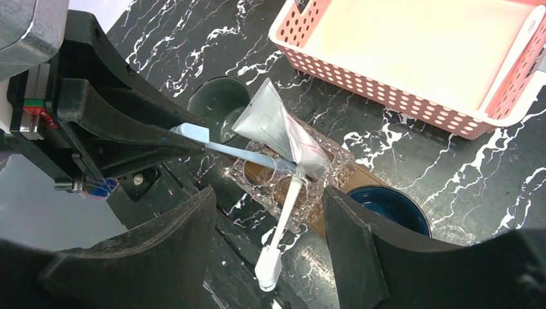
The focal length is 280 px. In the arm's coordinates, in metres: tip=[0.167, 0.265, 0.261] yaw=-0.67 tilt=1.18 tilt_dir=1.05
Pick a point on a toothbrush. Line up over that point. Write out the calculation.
Toothbrush: pixel (531, 22)
Where the gripper would land: (311, 211)
Error right in the picture ≈ 0.265 m
Error up in the picture ≈ 0.226 m
Picture right, in the arm's axes = (cos(yaw), sin(yaw)) = (cos(-0.67), sin(-0.67)) = (0.784, -0.621)
Picture up, in the arm's axes = (-sin(yaw), cos(yaw)) = (0.621, 0.784)
Move = error right * picture right + error up * picture up = 0.265 * (0.784, -0.621) + 0.226 * (0.621, 0.784) = (0.348, 0.013) m
New position = tip + move = (0.167, 0.265) + (0.348, 0.013) = (0.515, 0.278) m
Distance to move = sqrt(0.348^2 + 0.013^2) = 0.348 m
Lined up before the move (within 0.02 m)? 0.348 >= 0.02, so no
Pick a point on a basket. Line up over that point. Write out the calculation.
Basket: pixel (431, 83)
Where the gripper would land: (311, 211)
Error right in the picture ≈ 0.149 m
Error up in the picture ≈ 0.170 m
Picture right, in the arm's axes = (cos(yaw), sin(yaw)) = (cos(-0.67), sin(-0.67)) = (0.784, -0.621)
Picture up, in the arm's axes = (-sin(yaw), cos(yaw)) = (0.621, 0.784)
Move = error right * picture right + error up * picture up = 0.149 * (0.784, -0.621) + 0.170 * (0.621, 0.784) = (0.222, 0.041) m
New position = tip + move = (0.167, 0.265) + (0.222, 0.041) = (0.389, 0.306) m
Distance to move = sqrt(0.222^2 + 0.041^2) = 0.226 m
Lined up before the move (within 0.02 m)? 0.226 >= 0.02, so no
